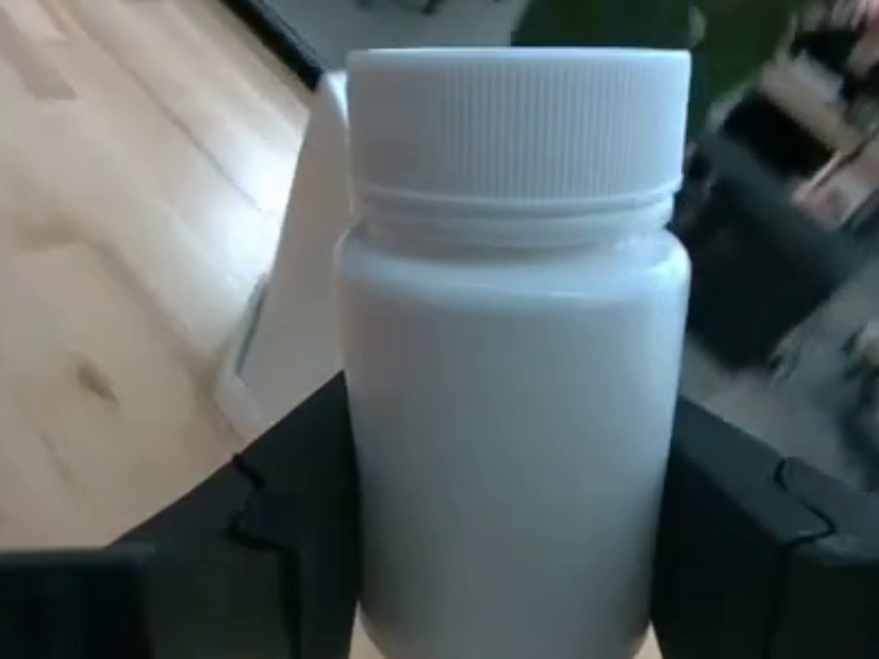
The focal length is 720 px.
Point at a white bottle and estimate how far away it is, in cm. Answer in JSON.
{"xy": [516, 267], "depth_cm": 6.9}
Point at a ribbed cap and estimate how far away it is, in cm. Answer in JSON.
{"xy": [507, 132], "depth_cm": 6.5}
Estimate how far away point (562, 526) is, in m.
0.07
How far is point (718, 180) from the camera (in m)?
2.67
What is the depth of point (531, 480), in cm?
7.3
